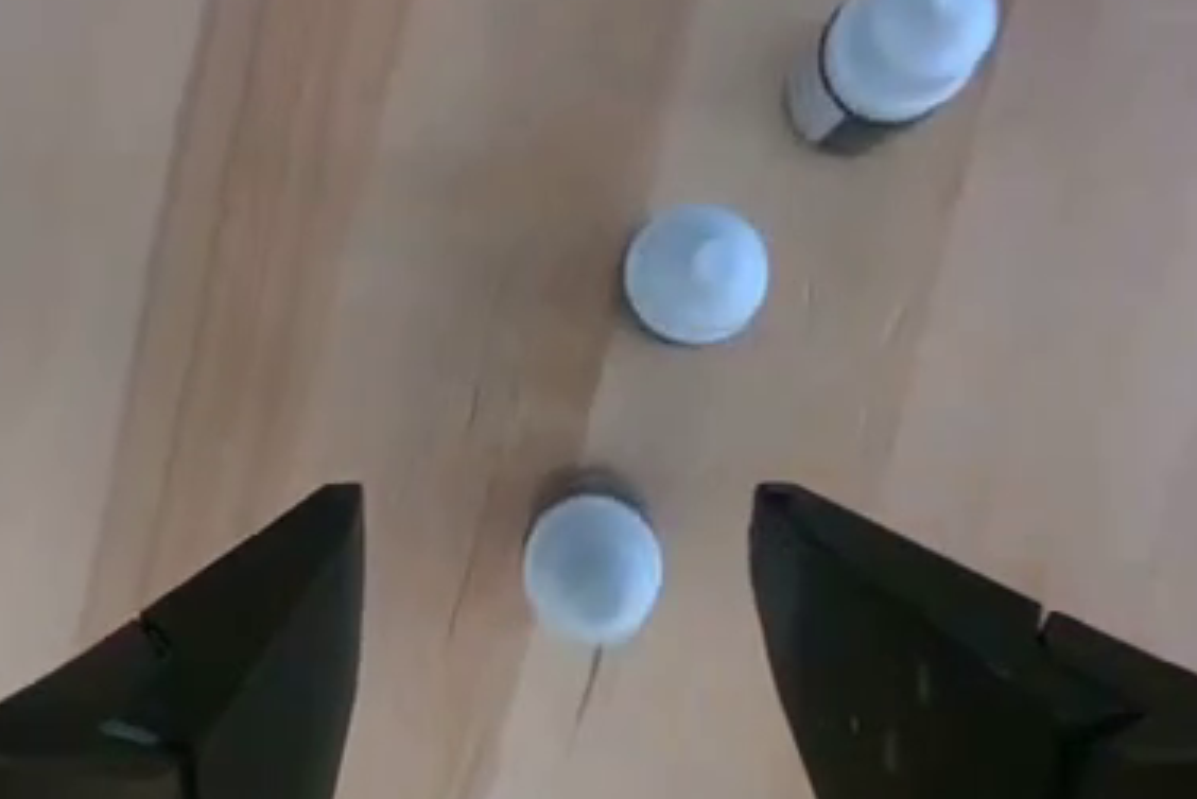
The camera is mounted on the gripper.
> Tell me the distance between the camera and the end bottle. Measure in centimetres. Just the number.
12.5
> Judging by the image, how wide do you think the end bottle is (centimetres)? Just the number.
1.7
